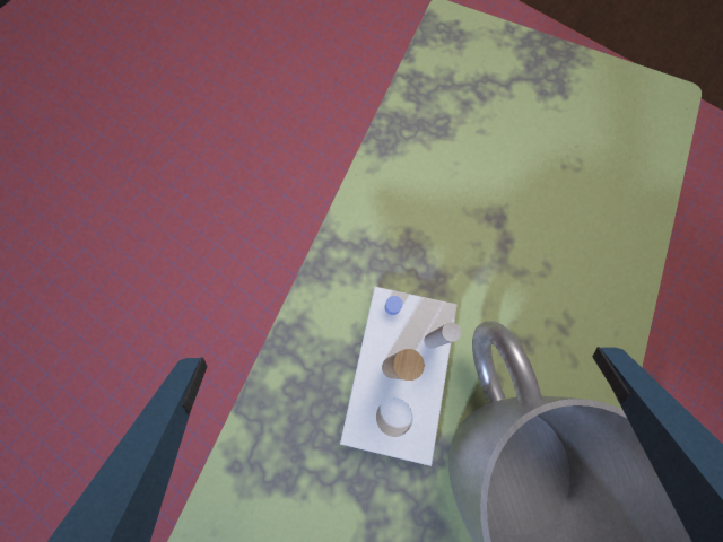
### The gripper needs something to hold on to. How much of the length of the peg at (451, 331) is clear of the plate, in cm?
5 cm.

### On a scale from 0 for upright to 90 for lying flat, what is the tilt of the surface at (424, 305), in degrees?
90°.

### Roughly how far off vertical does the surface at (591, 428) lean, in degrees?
4°.

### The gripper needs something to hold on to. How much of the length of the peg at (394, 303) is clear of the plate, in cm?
1 cm.

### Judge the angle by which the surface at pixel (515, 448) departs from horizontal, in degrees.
0°.

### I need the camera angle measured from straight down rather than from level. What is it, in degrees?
15°.

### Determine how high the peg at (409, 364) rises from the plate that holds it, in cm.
7 cm.

